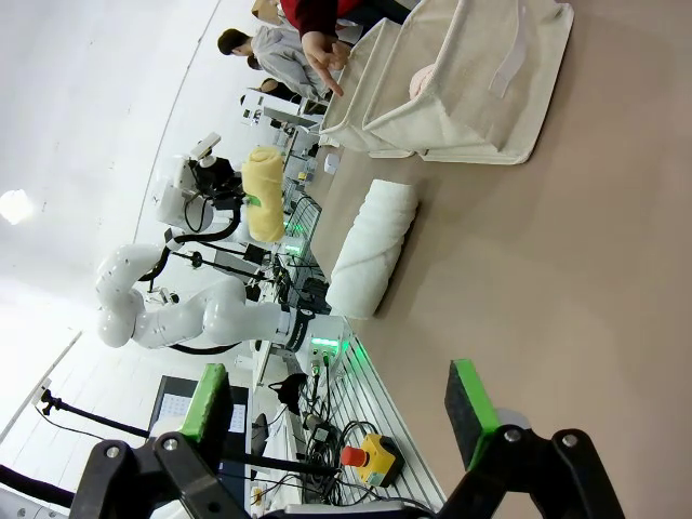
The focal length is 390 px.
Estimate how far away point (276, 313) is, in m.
1.058
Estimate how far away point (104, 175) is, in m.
4.196
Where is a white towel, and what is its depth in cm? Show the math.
Location: (374, 248)
Edges: (344, 316), (398, 183)
Size in the image = √((398 − 344)² + (316 − 183)²) = 144 px
Actual size ≈ 21.4 cm
Distance from the camera = focal length × actual size ÷ size in the image = 390 × 21.4 ÷ 144 = 58.0 cm
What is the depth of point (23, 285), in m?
3.684
